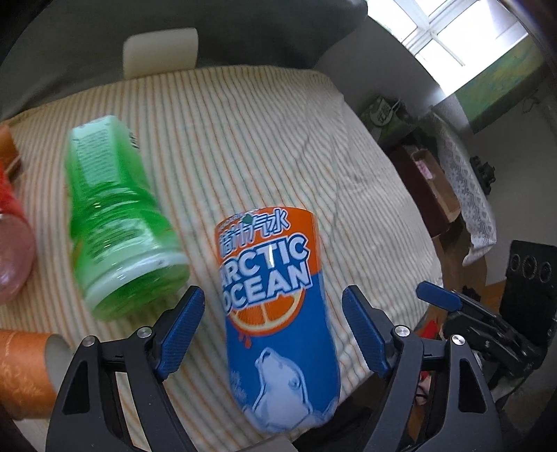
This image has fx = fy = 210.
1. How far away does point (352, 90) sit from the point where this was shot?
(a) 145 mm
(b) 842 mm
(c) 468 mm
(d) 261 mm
(c)
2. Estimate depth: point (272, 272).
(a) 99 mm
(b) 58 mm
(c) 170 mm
(a)
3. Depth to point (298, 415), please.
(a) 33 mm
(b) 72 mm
(b)
